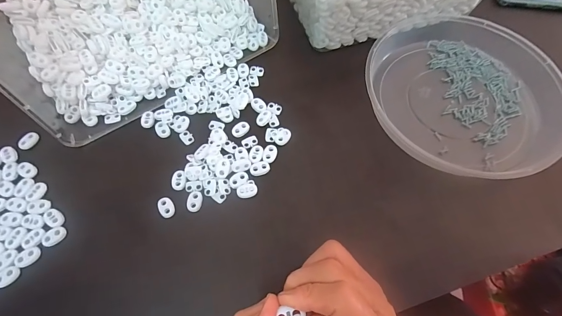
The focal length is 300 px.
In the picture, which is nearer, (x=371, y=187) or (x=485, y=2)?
(x=371, y=187)

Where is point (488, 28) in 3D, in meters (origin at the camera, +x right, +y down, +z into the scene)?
(0.282, -0.176, 0.412)

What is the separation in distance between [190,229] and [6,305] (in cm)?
17.8

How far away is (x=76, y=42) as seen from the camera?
357 mm

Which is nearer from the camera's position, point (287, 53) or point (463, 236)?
point (463, 236)

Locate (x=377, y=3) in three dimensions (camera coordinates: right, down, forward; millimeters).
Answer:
(118, -188, 371)

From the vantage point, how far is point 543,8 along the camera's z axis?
469 millimetres

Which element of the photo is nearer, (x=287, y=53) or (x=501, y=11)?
(x=287, y=53)

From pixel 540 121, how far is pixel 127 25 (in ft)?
1.693

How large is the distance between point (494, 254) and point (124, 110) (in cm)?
44.1

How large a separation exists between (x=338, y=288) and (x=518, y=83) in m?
0.395

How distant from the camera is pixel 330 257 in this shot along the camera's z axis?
0.215m

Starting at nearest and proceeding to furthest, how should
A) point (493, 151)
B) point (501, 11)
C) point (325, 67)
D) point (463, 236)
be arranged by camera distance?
point (463, 236) → point (493, 151) → point (325, 67) → point (501, 11)

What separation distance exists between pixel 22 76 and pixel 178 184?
0.689 feet

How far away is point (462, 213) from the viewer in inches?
13.05

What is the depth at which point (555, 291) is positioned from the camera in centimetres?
54.0

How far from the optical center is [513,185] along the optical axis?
0.350 m

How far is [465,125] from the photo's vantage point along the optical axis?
375 millimetres

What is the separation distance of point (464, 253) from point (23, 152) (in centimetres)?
50.1

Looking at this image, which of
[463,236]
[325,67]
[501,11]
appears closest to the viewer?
[463,236]

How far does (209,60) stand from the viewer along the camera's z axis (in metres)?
0.399

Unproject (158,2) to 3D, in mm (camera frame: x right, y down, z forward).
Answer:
(-156, -199, 387)

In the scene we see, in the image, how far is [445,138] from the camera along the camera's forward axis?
14.47 inches
